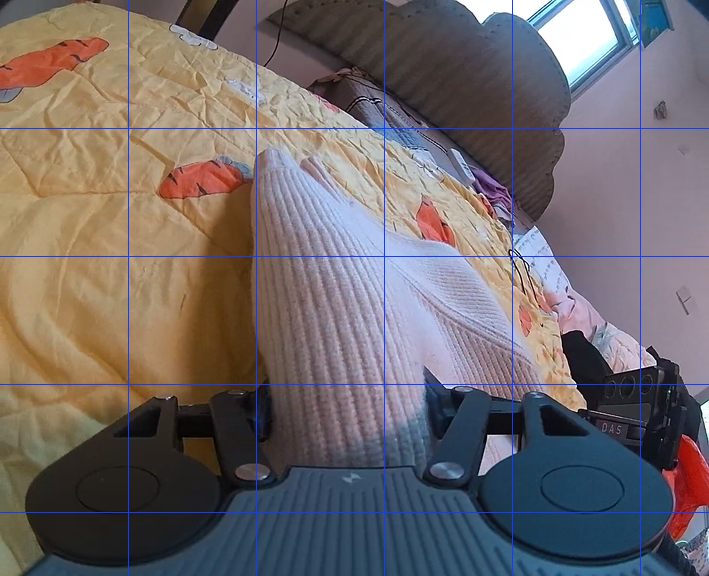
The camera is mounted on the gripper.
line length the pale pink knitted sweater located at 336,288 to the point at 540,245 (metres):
1.253
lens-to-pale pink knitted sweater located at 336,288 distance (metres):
0.127
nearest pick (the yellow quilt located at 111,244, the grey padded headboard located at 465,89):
yellow quilt
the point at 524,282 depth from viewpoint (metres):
0.694
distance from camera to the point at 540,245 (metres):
1.121
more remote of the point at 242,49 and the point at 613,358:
point at 242,49
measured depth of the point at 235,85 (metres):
0.373
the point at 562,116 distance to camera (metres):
1.411
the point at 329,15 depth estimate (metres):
0.919
